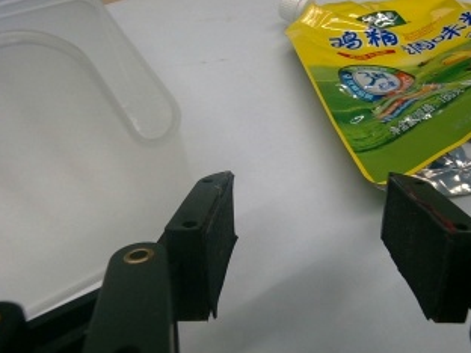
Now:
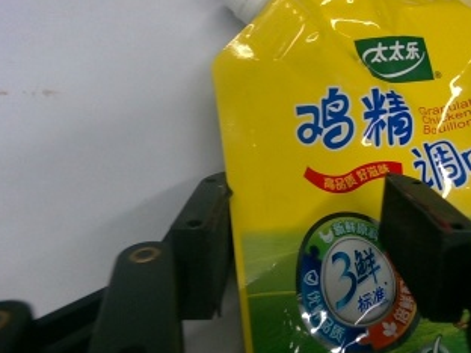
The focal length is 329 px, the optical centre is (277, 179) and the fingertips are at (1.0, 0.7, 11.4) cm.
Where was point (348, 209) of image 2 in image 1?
[365, 63]
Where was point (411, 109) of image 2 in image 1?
[395, 33]
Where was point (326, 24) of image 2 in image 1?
[339, 13]
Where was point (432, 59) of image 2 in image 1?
[403, 17]
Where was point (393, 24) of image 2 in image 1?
[376, 8]
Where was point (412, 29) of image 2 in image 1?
[388, 8]
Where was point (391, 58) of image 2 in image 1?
[378, 19]
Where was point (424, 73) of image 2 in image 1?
[400, 22]
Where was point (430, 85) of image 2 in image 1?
[405, 25]
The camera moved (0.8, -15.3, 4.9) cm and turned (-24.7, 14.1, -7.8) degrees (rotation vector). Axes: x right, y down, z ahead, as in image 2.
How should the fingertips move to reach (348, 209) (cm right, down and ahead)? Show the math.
Match in image 1: (365, 63)
Lens distortion: small
Corrected for the turn = (365, 63) rotated by (24.7, -14.1, 7.8) degrees = (324, -115)
Parallax in y = -115 - 209 = -324 px
Pixels from centre = -115 - 179 = -294 px
Depth = (focal length × move down - pixels from centre × move ahead) / parallax = (329 × (-15.3) - (-294) × 4.9) / (-324) = (-5033.7 - (-1440.6)) / (-324) = -3593.1 / (-324) = 11.1 cm
Right of the camera = (x - centre x) × depth / focal length = (348 - 277) × 11.1 / 329 = 2.4 cm
Down from the camera = (y - centre y) × depth / focal length = (209 - 179) × 11.1 / 329 = 1.0 cm
From the fingertips = (right, down, depth) - fingertips = (2.4, 1.0, 11.1) - (1.0, 0.7, 11.4) = (1.4, 0.3, -0.3) cm
Between the fingers? yes
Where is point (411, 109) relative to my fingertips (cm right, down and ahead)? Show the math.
Match in image 1: (395, 33)
Lens distortion: small
Corrected for the turn = (395, 33) rotated by (24.7, -14.1, 7.8) degrees = (367, -151)
Parallax in y = -151 - 109 = -260 px
Pixels from centre = -151 - 179 = -330 px
Depth = (focal length × move down - pixels from centre × move ahead) / parallax = (329 × (-15.3) - (-330) × 4.9) / (-260) = (-5033.7 - (-1617)) / (-260) = -3416.7 / (-260) = 13.1 cm
Right of the camera = (x - centre x) × depth / focal length = (411 - 277) × 13.1 / 329 = 5.3 cm
Down from the camera = (y - centre y) × depth / focal length = (109 - 179) × 13.1 / 329 = -2.8 cm
From the fingertips = (right, down, depth) - fingertips = (5.3, -2.8, 13.1) - (1.0, 0.7, 11.4) = (4.3, -3.5, 1.7) cm
Between the fingers? no
